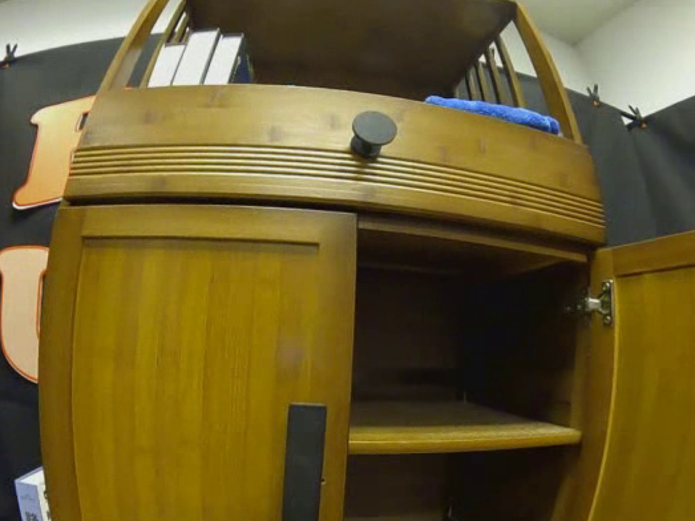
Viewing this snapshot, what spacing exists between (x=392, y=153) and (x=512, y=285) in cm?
31.2

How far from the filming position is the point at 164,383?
305 mm

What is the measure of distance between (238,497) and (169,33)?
28.15 inches

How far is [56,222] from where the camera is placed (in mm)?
317

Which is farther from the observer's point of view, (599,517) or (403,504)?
(403,504)

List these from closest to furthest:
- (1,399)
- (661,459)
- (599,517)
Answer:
(661,459) < (599,517) < (1,399)

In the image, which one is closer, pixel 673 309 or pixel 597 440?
pixel 673 309

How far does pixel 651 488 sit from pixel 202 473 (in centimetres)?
40.0

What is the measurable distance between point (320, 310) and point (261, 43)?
2.376ft

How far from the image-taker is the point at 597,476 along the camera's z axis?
0.32 m

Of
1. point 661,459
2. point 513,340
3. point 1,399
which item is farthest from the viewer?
point 1,399

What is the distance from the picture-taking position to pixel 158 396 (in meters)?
0.30

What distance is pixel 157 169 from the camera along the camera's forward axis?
1.139 ft

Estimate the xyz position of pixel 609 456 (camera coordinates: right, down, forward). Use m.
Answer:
(0.264, 0.198, 0.316)

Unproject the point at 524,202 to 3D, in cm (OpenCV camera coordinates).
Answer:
(17.4, -7.2, 39.6)

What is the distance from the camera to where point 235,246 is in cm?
34.4

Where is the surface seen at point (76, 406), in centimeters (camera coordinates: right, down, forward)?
(-22.6, 12.7, 28.1)

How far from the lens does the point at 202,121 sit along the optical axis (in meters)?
0.37

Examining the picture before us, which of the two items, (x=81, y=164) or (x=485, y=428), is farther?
(x=485, y=428)

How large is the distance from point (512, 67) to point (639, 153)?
718 mm

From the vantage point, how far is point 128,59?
1.374ft

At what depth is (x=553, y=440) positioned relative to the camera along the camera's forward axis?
14.35 inches

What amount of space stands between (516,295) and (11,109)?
1.17 meters
